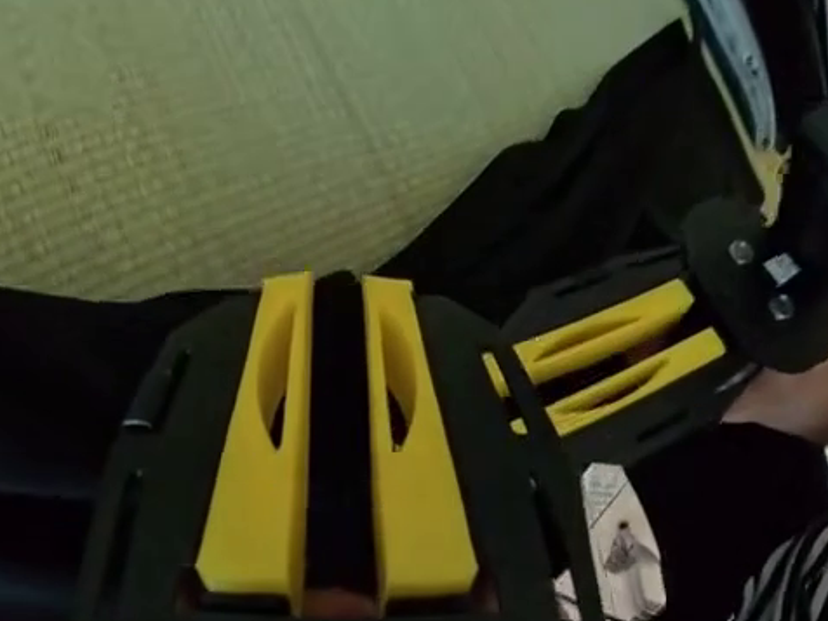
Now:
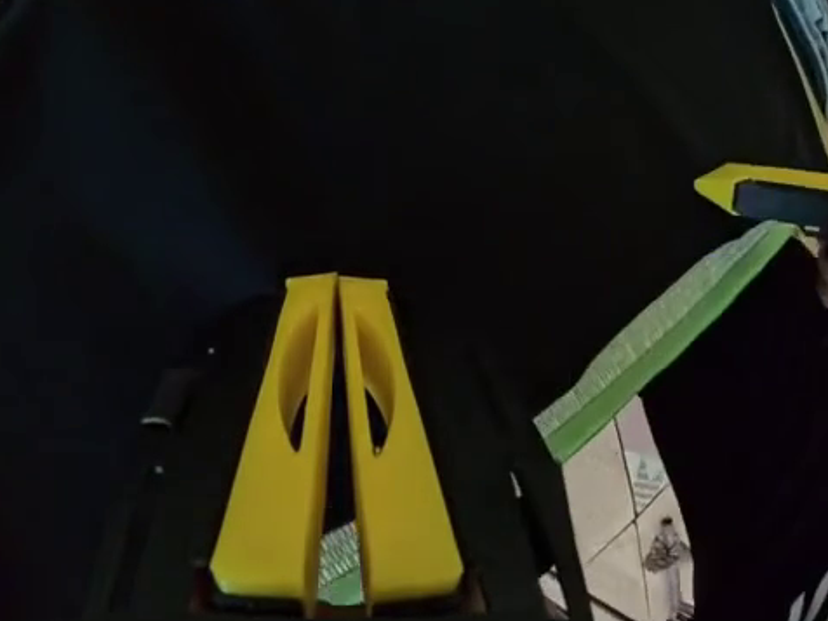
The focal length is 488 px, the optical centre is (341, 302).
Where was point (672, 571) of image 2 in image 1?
[632, 572]
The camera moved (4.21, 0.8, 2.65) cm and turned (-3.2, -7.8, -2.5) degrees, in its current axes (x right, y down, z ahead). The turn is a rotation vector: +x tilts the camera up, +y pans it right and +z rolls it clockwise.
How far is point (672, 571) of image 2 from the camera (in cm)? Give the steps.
Same point in image 1: (632, 572)
Lens distortion: too large to triangulate
Estimated depth ≈ 126.2 cm
